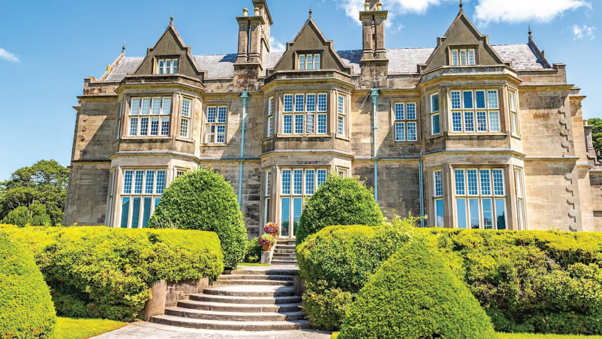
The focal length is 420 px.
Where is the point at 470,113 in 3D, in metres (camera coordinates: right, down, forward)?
(8.12, -2.69, 20.27)

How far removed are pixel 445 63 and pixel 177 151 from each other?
47.2 ft

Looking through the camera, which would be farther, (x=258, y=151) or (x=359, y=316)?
(x=258, y=151)

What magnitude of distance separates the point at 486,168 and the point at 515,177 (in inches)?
57.6

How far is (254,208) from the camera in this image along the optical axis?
21.6 meters

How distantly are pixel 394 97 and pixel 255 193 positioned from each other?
8904 millimetres

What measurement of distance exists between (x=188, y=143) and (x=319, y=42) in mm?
8831

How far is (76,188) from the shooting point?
23.0m

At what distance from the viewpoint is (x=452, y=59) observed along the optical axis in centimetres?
2156

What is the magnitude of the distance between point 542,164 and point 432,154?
571 centimetres

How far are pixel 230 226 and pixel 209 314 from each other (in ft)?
13.1

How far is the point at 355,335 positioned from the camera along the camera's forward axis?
16.9ft

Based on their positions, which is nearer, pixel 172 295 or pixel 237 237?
pixel 172 295

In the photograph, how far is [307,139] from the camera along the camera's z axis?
20891mm

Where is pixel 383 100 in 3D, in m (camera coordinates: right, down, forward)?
(4.37, -3.67, 22.32)

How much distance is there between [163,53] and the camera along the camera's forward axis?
23362mm

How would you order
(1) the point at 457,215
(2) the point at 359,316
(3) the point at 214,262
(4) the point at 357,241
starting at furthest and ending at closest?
(1) the point at 457,215, (3) the point at 214,262, (4) the point at 357,241, (2) the point at 359,316

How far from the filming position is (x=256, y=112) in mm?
22886

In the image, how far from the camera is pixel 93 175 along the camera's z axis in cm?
2313

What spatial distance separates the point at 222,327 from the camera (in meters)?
9.81

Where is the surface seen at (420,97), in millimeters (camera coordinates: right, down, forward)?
(6210, -3753, 22003)

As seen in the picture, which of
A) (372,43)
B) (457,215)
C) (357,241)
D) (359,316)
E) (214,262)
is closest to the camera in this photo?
(359,316)

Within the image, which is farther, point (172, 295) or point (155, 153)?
point (155, 153)
